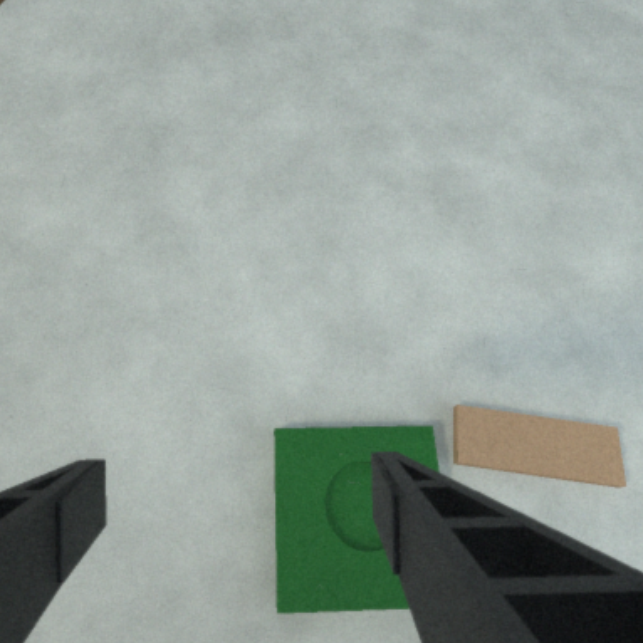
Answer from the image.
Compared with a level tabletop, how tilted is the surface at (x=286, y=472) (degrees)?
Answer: 0
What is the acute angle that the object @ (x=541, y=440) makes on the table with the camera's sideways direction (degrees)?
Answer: 6
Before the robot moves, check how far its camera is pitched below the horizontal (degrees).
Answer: 67
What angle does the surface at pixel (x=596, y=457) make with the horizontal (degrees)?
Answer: 0
